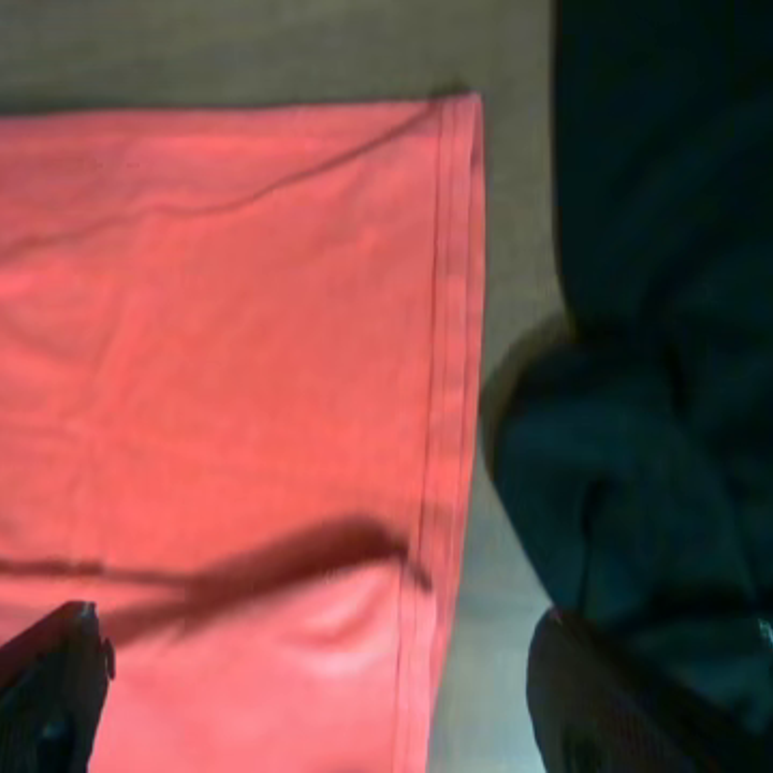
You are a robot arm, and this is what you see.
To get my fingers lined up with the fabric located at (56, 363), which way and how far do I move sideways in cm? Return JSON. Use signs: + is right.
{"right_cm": -12.4}
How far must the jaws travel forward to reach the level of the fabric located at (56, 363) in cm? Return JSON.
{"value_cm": 23.0}
